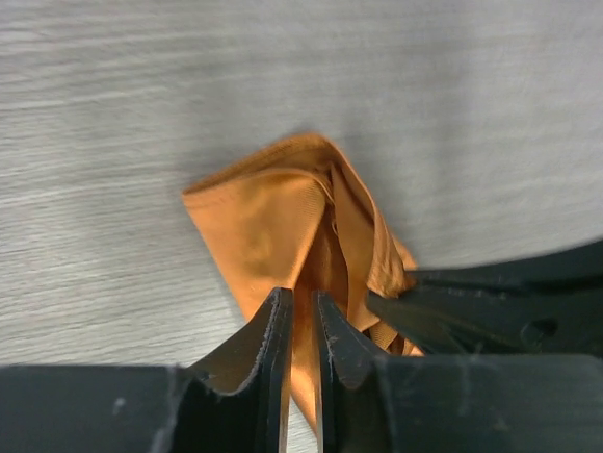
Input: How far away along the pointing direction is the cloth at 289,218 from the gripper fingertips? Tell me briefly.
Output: Something like 5.3 cm.
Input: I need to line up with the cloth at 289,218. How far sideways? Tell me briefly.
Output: From here, 0.6 cm left.
